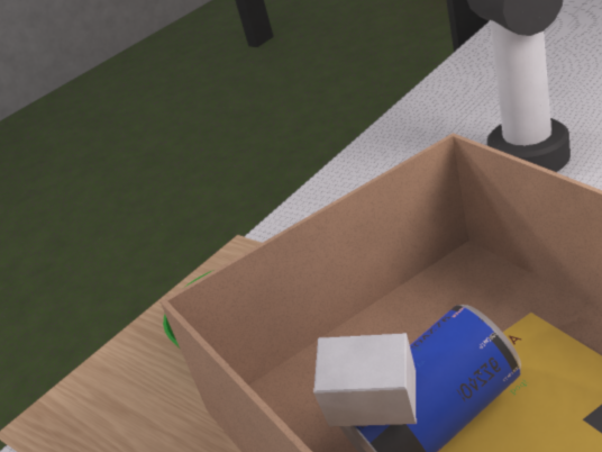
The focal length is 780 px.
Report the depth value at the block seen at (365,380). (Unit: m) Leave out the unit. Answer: 0.474
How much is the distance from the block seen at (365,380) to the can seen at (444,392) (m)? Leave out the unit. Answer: 0.071
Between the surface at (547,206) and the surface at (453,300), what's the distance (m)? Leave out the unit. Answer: 0.122
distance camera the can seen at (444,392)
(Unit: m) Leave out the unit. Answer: 0.516
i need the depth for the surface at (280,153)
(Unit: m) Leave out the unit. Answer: 2.782
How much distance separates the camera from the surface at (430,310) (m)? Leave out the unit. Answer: 0.690
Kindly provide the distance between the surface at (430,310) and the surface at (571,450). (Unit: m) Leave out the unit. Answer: 0.202
